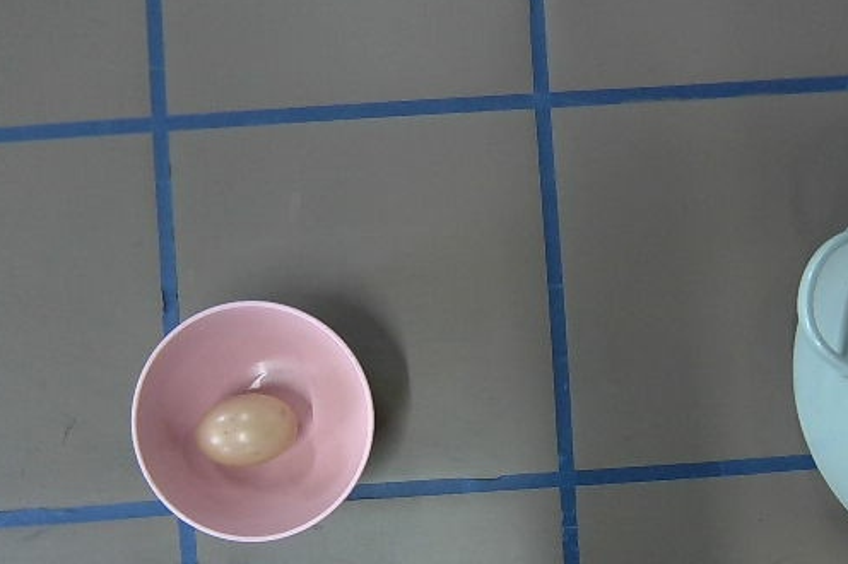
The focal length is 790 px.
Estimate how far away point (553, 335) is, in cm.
49.7
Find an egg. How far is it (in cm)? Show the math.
Pixel: (248, 428)
Opposite edges: (198, 448), (294, 412)
Size in the image = sqrt((294 - 198)^2 + (448 - 412)^2) = 103 px
True size: about 6.0 cm
Depth = focal length * true size / size in the image = 790 * 6.0 / 103 = 46.0 cm
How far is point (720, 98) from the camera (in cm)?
49.7
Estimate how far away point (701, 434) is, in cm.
49.8
